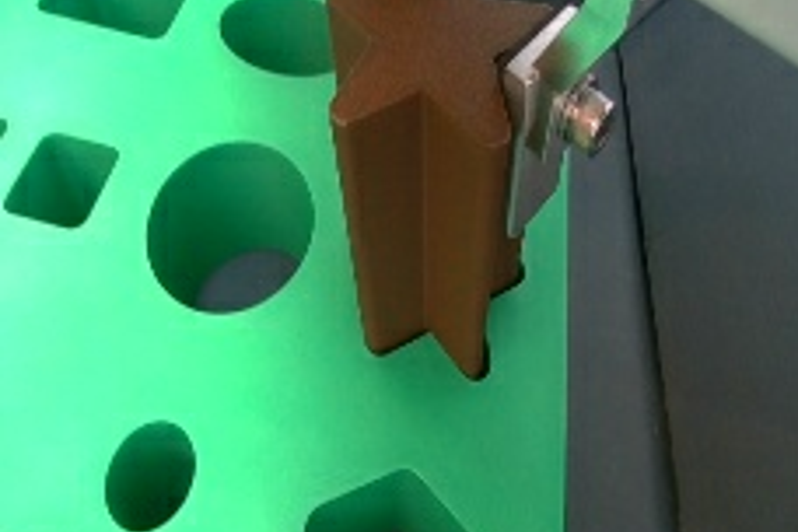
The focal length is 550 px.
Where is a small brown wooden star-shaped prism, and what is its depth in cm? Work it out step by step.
Location: (421, 127)
Opposite edges: (338, 144), (508, 162)
Span in the image = sqrt((508 - 338)**2 + (162 - 144)**2) = 171 px
Physical span ~ 3.6 cm
Depth = focal length * physical span / span in the image = 550 * 3.6 / 171 = 11.6 cm
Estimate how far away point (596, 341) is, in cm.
23.2
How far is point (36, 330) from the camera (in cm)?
15.5
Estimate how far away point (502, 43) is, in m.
0.12
